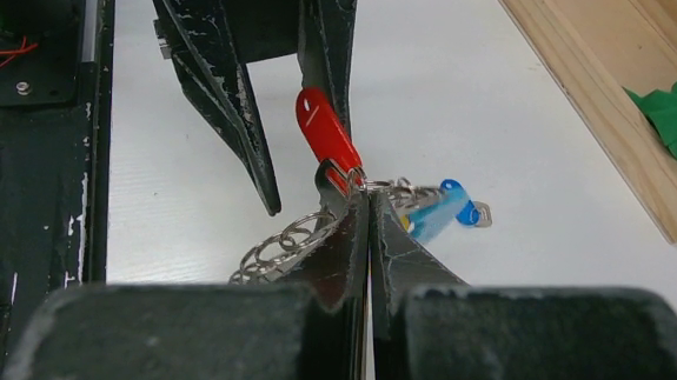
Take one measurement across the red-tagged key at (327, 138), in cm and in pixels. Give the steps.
Actual size ≈ 3.8 cm
Edge pixels: (301, 92), (347, 173)
Size in the image = √((347 − 301)² + (173 − 92)²) = 93 px
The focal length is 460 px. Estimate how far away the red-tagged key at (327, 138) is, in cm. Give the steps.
Distance = focal length × actual size ÷ size in the image = 460 × 3.8 ÷ 93 = 18.8 cm
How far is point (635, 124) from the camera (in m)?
0.455
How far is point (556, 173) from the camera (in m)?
0.462
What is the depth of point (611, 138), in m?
0.481
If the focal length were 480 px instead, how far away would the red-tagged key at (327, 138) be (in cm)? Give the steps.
Distance = focal length × actual size ÷ size in the image = 480 × 3.8 ÷ 93 = 19.6 cm
